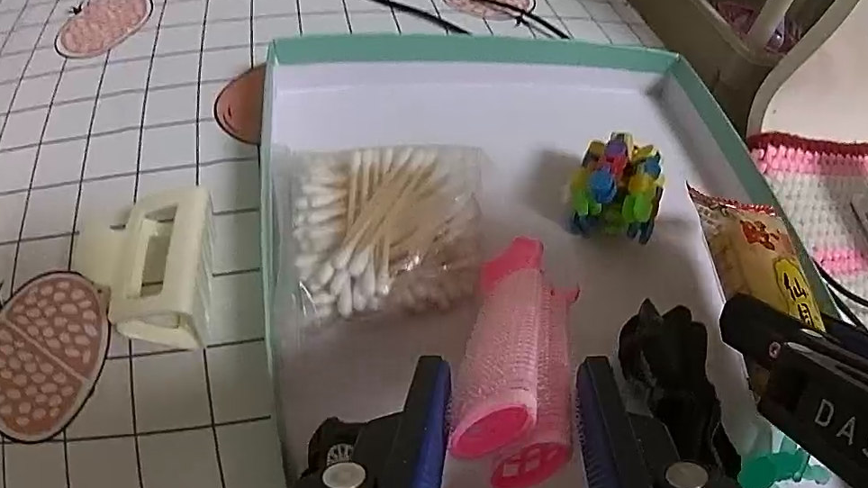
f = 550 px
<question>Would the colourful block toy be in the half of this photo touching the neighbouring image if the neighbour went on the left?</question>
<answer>No</answer>
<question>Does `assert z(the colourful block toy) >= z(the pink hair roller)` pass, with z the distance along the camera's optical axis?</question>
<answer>Yes</answer>
